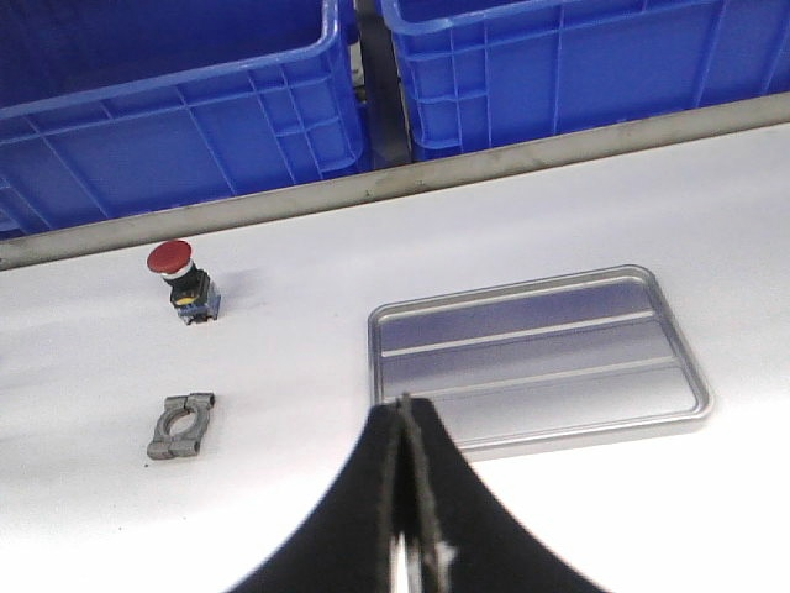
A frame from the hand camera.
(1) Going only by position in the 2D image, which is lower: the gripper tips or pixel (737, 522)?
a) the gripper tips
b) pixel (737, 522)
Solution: b
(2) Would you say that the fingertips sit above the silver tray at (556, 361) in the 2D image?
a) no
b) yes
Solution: a
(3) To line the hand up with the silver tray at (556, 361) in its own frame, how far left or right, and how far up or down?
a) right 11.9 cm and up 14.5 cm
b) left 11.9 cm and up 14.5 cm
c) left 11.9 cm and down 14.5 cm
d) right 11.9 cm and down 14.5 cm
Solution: d
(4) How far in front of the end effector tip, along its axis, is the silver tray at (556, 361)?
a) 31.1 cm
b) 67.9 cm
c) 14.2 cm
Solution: a
